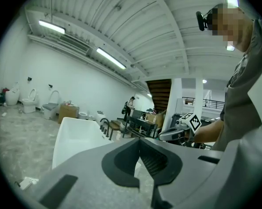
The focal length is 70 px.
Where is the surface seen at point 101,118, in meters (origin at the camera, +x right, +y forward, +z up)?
(-1.257, 2.719, -0.582)

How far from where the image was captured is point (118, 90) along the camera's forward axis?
3841 mm

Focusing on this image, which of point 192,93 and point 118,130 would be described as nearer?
point 118,130

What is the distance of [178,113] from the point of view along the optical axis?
183.4 cm

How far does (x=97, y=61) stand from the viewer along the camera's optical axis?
9.169ft

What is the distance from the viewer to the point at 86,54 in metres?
2.077

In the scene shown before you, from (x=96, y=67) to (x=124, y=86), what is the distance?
192.8cm

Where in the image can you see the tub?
[73,137]

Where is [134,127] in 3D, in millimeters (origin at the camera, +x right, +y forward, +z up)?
(127, 2617, -935)

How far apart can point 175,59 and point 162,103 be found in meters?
2.473

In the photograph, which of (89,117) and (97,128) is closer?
(97,128)

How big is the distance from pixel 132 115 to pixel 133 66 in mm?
2027

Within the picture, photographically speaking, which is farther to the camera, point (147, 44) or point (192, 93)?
point (192, 93)

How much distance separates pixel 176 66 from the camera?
5.907ft

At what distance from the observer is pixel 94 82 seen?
2.892m

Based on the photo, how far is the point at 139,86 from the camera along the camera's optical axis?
3.830m

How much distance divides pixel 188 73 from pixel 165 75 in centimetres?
81.3

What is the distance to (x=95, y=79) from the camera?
2.899 m
